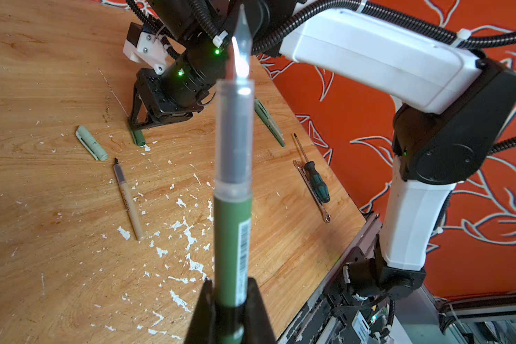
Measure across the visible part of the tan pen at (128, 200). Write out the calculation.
Real size ≈ 12.0 cm
Edge pixels: (114, 159), (141, 238)
Size in pixels = √((141 - 114)² + (238 - 159)²) = 83 px
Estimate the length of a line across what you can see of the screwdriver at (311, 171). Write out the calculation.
Real size ≈ 20.8 cm
Edge pixels: (293, 135), (327, 202)
Size in pixels = √((327 - 293)² + (202 - 135)²) = 75 px
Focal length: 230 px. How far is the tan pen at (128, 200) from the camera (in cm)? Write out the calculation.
Distance = focal length × real size / size in pixels = 230 × 12.0 / 83 = 33.3 cm
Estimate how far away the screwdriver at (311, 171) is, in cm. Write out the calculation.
Distance = focal length × real size / size in pixels = 230 × 20.8 / 75 = 63.8 cm
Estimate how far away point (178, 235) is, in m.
0.354
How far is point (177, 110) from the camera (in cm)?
33.2
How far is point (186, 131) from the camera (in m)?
0.475
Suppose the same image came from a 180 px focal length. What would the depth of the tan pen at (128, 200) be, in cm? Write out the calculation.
Distance = focal length × real size / size in pixels = 180 × 12.0 / 83 = 26.0 cm
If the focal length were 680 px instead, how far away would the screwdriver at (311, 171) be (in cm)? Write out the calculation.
Distance = focal length × real size / size in pixels = 680 × 20.8 / 75 = 188.6 cm
